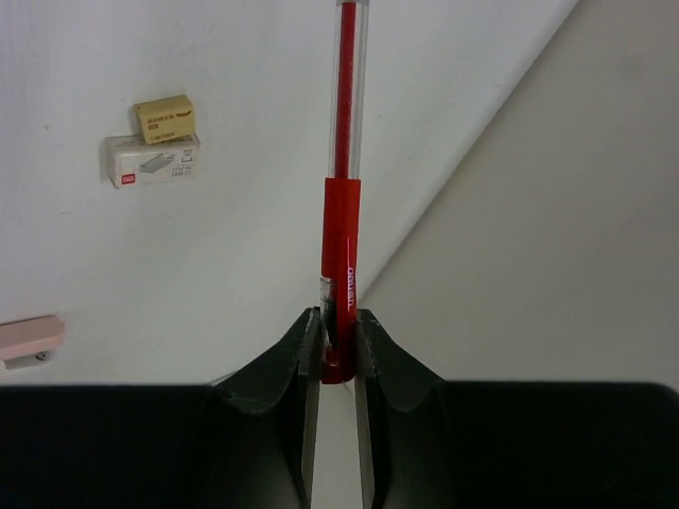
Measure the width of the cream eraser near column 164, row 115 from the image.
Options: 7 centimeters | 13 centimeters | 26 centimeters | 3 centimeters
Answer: 3 centimeters
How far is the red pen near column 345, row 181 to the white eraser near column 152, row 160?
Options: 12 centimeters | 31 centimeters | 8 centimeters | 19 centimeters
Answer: 19 centimeters
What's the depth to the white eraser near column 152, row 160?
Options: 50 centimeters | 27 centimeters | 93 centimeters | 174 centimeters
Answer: 27 centimeters
